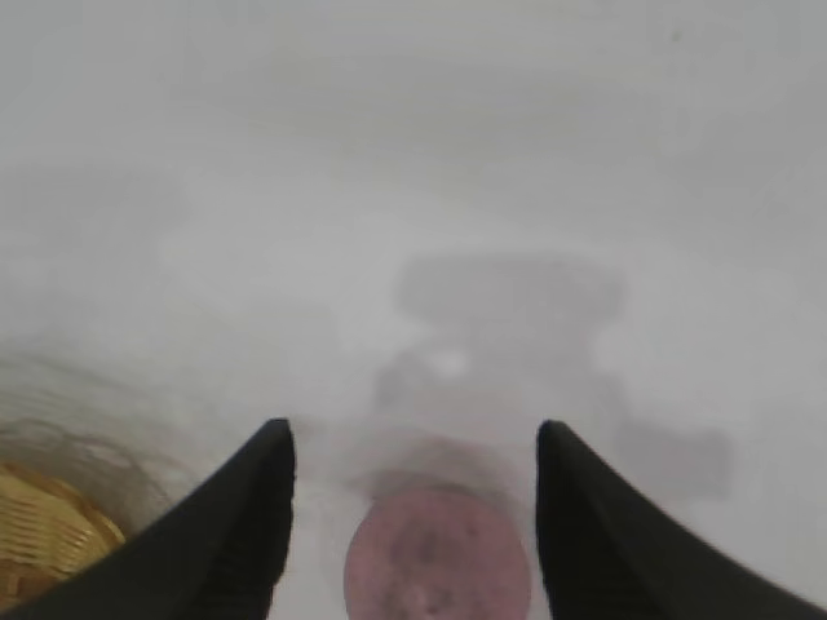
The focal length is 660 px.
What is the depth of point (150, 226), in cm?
27.2
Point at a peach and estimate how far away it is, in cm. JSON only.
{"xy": [438, 559], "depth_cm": 22.2}
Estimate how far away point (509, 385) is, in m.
0.243
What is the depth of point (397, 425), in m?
0.248
